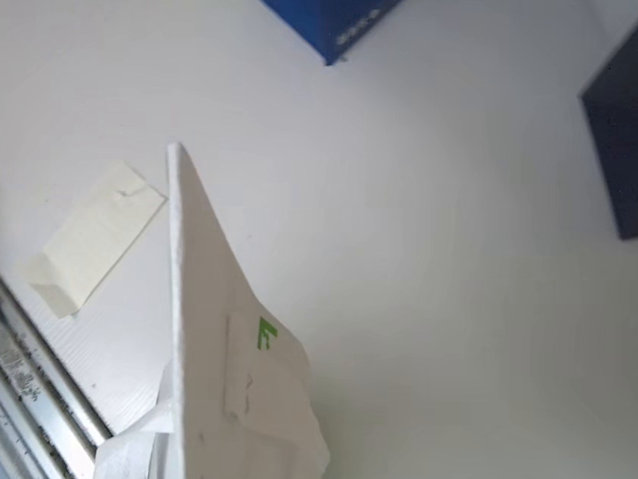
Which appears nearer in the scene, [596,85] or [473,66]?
[596,85]

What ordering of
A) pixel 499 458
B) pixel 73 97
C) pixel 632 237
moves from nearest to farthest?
pixel 499 458
pixel 632 237
pixel 73 97

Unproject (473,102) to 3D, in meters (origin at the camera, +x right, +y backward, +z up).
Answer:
(0.101, -0.421, 0.087)

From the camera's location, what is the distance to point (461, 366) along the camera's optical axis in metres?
0.365

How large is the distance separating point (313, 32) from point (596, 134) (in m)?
0.200

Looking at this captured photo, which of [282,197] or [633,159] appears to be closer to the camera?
[633,159]

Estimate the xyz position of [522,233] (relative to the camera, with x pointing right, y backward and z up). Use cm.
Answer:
(12.7, -38.9, 0.0)

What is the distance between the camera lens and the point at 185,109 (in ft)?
1.470

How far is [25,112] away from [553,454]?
0.510m

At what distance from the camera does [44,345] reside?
398 millimetres

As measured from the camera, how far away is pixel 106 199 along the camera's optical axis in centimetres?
43.0

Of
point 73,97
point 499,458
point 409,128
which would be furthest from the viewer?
point 73,97

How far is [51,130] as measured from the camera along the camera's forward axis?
46.0 cm

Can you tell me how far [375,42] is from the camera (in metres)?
0.445

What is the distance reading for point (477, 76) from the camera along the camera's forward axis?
42.7 cm

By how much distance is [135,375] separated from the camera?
0.380 meters

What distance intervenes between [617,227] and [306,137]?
8.24 inches

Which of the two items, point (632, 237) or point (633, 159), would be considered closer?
point (633, 159)

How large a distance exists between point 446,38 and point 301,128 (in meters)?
0.118

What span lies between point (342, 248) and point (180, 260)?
31.2cm

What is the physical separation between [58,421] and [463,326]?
316 millimetres

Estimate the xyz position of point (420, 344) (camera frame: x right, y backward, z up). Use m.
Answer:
(0.065, -0.371, -0.069)

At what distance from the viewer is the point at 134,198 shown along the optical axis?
42.7cm
